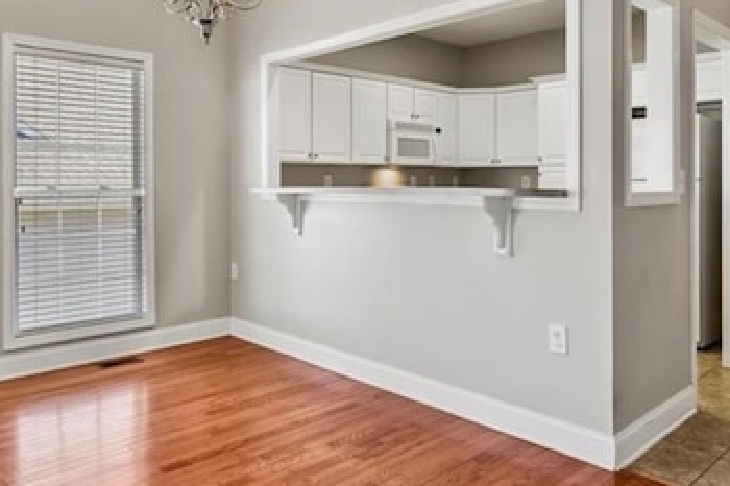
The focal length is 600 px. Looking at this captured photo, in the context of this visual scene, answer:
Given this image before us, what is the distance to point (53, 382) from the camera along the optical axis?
377 cm

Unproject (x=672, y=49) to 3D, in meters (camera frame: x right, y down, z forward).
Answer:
(1.56, -1.01, 3.19)

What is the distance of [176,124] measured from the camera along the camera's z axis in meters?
4.50

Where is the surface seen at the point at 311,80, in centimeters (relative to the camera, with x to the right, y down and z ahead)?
(-45, -134, 484)

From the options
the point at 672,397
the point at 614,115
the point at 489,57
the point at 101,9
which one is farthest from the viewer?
the point at 489,57

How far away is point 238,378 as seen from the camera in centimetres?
395

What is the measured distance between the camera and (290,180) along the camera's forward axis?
514cm

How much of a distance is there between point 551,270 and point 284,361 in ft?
6.84

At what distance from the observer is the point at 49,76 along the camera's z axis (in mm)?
3817

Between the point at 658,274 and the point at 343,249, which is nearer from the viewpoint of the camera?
the point at 658,274

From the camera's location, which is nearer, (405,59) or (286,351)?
(286,351)

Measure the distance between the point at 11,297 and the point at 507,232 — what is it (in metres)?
3.11

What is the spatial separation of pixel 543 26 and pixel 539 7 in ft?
2.75

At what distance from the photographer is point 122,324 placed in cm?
435

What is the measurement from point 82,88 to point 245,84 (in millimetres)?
1247

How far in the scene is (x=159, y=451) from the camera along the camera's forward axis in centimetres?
290

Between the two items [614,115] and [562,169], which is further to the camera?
[562,169]

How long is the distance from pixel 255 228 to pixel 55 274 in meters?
1.50

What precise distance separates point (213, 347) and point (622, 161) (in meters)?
3.17

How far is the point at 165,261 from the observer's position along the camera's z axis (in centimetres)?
455

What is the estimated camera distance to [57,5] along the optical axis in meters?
3.80

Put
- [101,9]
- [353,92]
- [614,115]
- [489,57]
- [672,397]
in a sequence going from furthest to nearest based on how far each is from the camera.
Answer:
[489,57] → [353,92] → [101,9] → [672,397] → [614,115]

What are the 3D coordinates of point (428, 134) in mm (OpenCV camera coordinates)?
(614, -1101, 6070)
